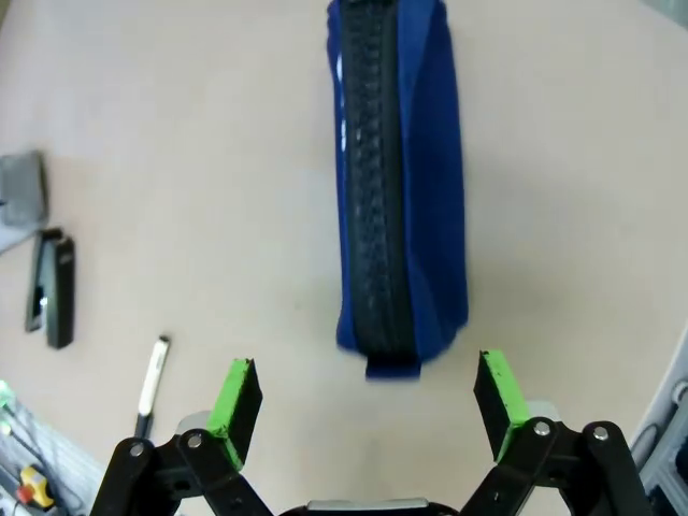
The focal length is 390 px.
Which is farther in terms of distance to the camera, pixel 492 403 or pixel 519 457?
pixel 492 403

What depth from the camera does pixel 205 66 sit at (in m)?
0.264

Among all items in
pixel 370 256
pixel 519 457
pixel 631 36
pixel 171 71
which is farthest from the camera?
pixel 171 71

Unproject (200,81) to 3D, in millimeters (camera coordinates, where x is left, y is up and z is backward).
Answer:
(112, 146, -267)

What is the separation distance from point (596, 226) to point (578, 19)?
152 mm

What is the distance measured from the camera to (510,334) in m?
0.252

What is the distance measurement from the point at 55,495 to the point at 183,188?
2.955ft

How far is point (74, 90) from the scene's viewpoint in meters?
0.294

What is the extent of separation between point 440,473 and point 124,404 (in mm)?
308

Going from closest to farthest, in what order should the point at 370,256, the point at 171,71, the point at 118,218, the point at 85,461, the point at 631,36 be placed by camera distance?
the point at 370,256
the point at 631,36
the point at 171,71
the point at 118,218
the point at 85,461

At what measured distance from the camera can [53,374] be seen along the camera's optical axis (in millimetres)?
361

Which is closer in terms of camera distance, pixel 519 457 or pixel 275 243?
pixel 519 457

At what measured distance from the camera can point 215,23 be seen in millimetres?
257

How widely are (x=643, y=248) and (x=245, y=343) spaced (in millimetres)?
308

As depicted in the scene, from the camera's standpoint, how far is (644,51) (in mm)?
195

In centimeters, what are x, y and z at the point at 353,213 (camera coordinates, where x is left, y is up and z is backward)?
(-0.4, 2.3, -16.7)

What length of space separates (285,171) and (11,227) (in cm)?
28.3

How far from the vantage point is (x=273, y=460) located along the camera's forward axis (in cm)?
30.8

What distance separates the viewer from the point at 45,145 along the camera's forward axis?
311mm

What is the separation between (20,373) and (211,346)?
0.347m

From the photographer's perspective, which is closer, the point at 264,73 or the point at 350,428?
the point at 264,73

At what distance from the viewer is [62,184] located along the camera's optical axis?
312 mm

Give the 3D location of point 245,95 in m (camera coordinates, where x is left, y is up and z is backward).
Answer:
(0.072, 0.127, -0.262)
